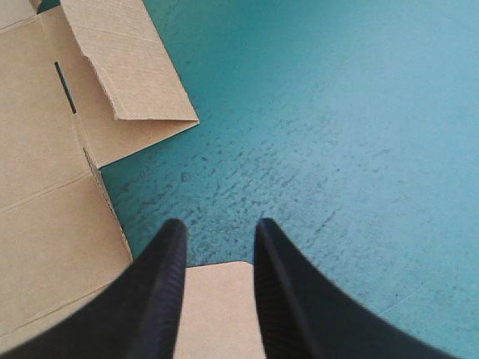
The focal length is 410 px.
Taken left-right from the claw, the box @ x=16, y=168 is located 7.2 inches left.
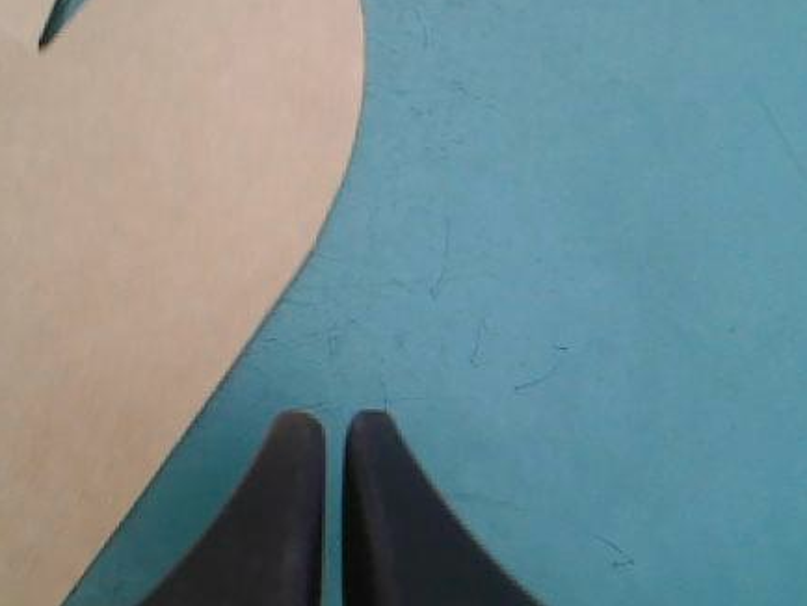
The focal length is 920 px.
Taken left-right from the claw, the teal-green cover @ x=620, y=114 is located 3.8 inches right.
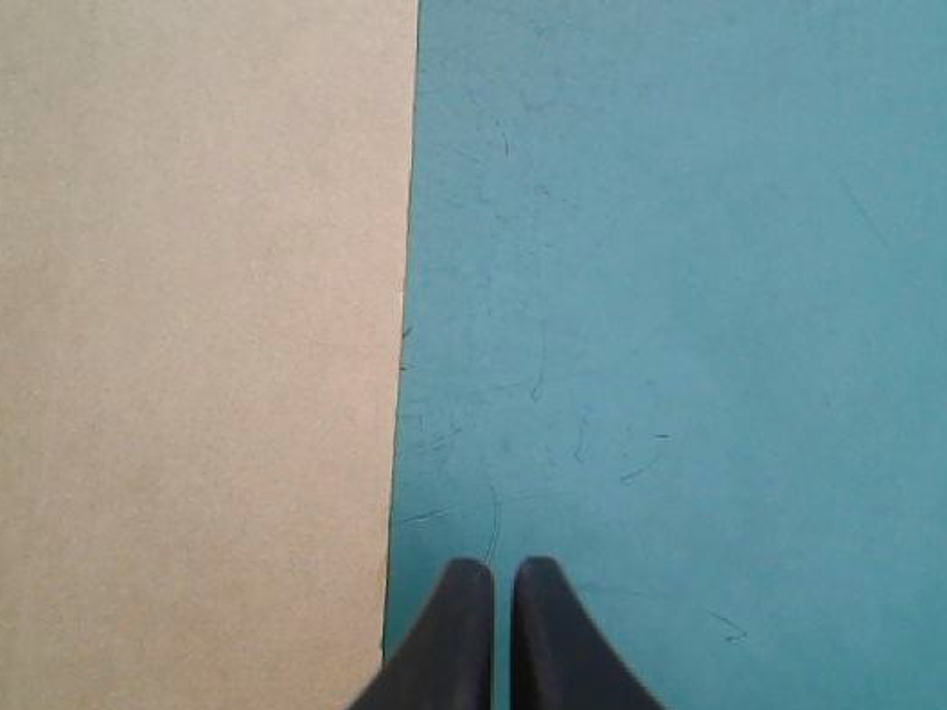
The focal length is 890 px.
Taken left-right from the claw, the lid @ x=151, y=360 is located 4.1 inches left.
